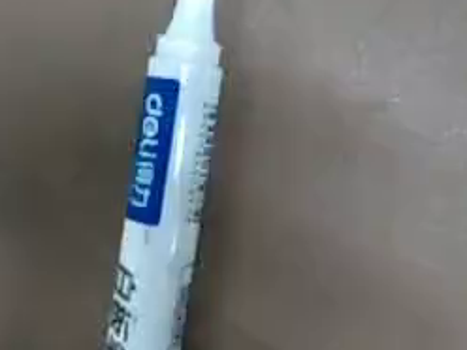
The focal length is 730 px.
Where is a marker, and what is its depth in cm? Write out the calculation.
Position in the image: (174, 136)
Endpoints: (119, 260), (193, 271)
Span in the image = √((193 - 119)² + (271 - 260)²) = 75 px
Actual span ≈ 1.5 cm
Distance from the camera = focal length × actual span / span in the image = 730 × 1.5 / 75 = 14.6 cm
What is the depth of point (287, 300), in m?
0.15
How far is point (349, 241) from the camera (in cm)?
15.1
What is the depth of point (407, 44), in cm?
14.7
